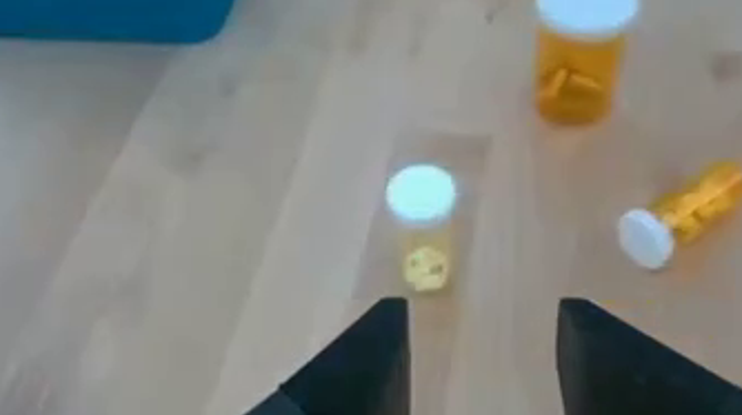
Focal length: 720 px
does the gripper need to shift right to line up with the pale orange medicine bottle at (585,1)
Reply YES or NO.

YES

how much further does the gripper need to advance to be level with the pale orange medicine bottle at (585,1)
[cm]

The pale orange medicine bottle at (585,1) is 24 cm ahead.

